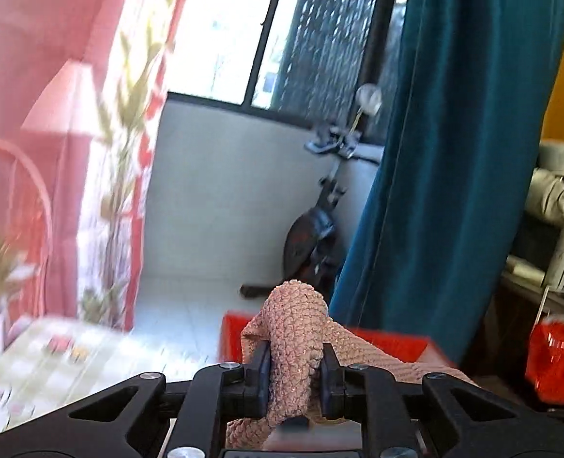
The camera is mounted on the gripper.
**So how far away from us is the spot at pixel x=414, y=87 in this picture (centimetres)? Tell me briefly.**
The z-distance from the camera to the spot at pixel x=414, y=87 is 50.7cm.

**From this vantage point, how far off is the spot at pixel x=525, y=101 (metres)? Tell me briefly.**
The spot at pixel x=525, y=101 sits 0.466m from the camera.

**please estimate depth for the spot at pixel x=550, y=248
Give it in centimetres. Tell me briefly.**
The spot at pixel x=550, y=248 has a depth from the camera of 58.3cm.

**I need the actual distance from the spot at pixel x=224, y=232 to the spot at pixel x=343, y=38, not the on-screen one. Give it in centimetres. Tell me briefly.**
Going straight from the spot at pixel x=224, y=232 to the spot at pixel x=343, y=38 covers 151.2cm.

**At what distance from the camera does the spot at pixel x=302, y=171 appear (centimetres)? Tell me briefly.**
From the lens, the spot at pixel x=302, y=171 is about 213.7cm away.

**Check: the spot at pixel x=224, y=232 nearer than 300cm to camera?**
Yep.

